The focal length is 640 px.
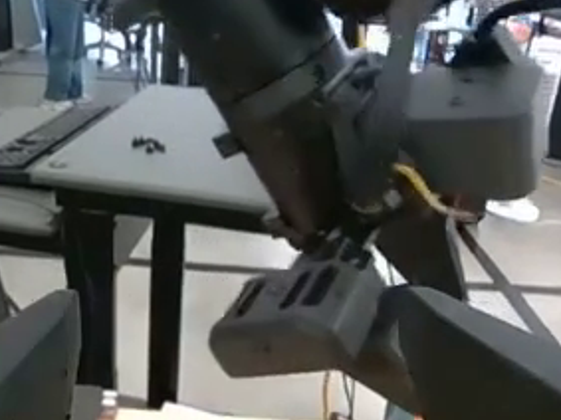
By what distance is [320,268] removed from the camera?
0.228 metres

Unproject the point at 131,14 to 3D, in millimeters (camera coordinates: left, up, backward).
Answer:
(60, 79, -252)

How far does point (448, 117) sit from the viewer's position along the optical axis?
8.93 inches

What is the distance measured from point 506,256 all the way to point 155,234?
2084mm

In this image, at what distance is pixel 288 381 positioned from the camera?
6.453 ft

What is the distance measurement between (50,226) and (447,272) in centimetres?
69.7

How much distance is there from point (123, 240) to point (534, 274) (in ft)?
7.739

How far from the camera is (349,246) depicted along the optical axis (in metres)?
0.243

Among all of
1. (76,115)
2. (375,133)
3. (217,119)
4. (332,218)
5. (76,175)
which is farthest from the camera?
(76,115)

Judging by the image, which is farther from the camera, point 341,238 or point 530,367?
point 341,238

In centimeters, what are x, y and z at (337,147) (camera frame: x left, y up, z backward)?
(-2.0, 2.3, -24.1)

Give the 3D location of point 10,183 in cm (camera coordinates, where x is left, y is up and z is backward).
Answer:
(42.4, 4.2, -96.3)

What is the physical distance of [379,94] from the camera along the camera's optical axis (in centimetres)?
22.1

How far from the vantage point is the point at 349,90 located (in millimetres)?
237

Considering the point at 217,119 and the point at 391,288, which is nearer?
the point at 391,288

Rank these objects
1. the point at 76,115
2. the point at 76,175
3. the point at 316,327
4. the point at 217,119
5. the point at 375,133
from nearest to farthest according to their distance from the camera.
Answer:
the point at 316,327
the point at 375,133
the point at 76,175
the point at 217,119
the point at 76,115

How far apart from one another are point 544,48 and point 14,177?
2.992 m

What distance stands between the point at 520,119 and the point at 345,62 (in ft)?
0.209

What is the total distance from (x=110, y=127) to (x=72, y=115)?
239 mm

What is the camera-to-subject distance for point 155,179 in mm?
862

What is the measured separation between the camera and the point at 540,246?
10.433ft

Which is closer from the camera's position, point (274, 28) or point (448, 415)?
point (448, 415)

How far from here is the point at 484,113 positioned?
0.223 metres
